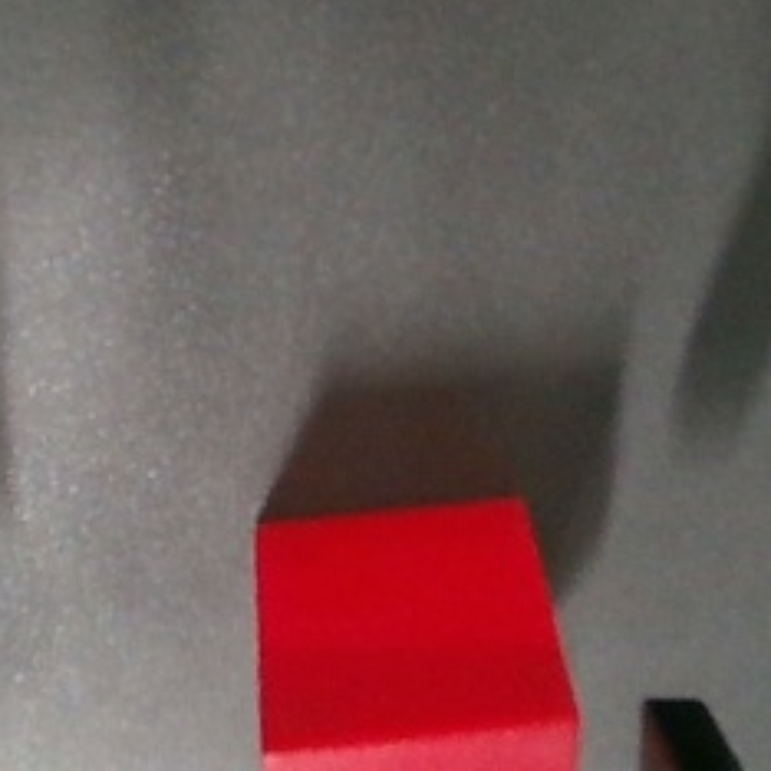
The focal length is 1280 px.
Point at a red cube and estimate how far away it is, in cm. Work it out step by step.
Location: (416, 693)
Opposite edges: (262, 723), (571, 693)
Size in the image = sqrt((571 - 262)^2 + (723 - 693)^2) = 310 px
Physical size ≈ 3.3 cm
Distance from the camera = focal length * physical size / size in the image = 1280 * 3.3 / 310 = 13.6 cm
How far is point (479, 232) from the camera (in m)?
0.139
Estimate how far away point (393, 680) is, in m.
0.139
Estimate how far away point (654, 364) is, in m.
0.151
